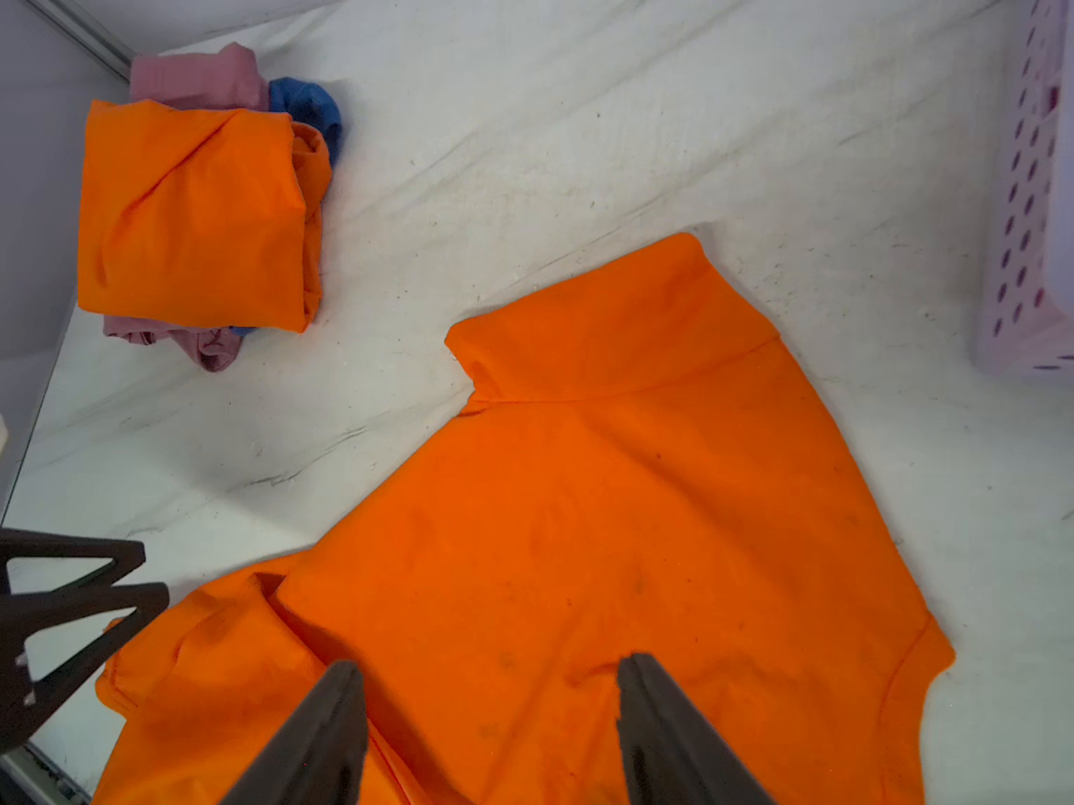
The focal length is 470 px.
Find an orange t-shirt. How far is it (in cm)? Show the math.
Location: (201, 186)
Endpoints: (80, 206), (321, 225)
Size in pixels = sqrt((321 - 80)^2 + (225 - 206)^2) = 242 px
Physical size: about 20.4 cm
Distance = focal length * physical size / size in pixels = 470 * 20.4 / 242 = 39.6 cm
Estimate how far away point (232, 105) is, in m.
0.406
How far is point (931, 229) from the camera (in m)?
0.239
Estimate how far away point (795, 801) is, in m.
0.216
